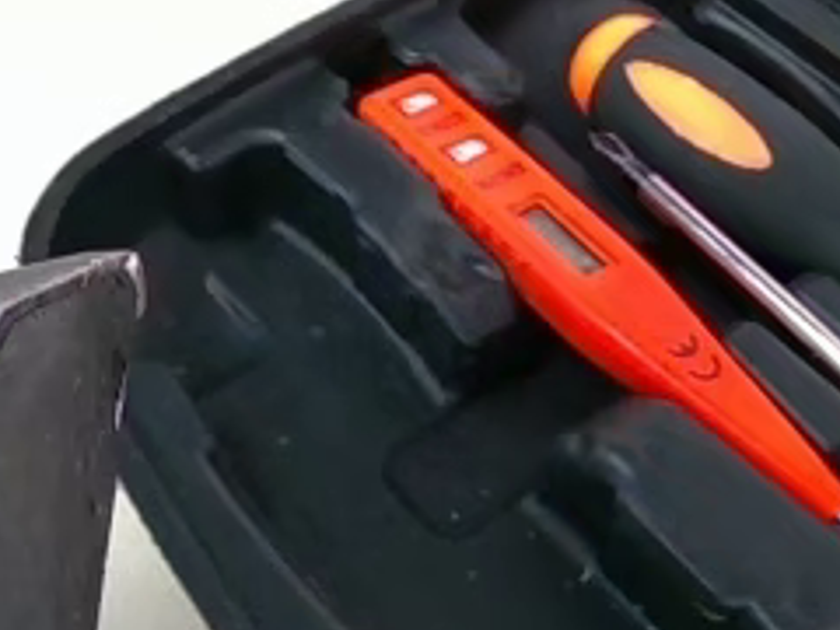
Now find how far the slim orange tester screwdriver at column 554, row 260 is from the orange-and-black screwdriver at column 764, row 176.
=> 38 mm
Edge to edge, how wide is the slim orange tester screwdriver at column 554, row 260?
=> 18 mm
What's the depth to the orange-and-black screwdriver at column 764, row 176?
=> 225 mm
